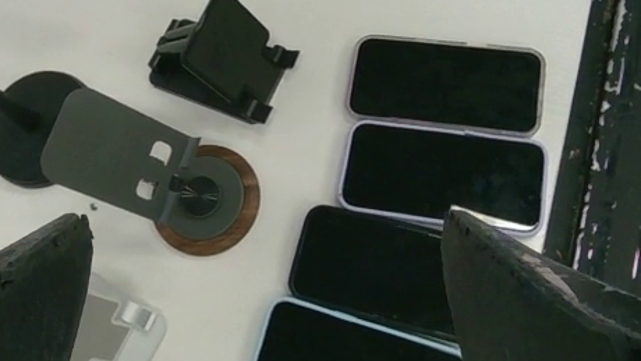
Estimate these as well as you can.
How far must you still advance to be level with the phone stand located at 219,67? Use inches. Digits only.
10.3

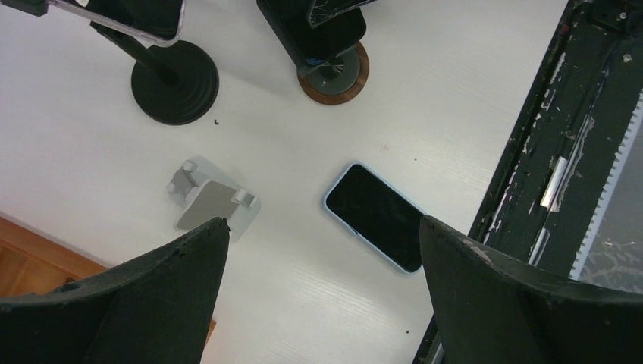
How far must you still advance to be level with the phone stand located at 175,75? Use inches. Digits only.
11.4

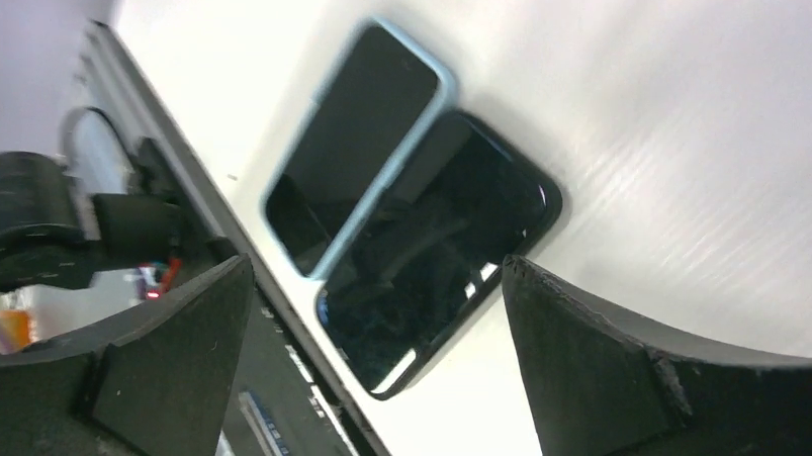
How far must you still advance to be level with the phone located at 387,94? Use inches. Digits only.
4.5

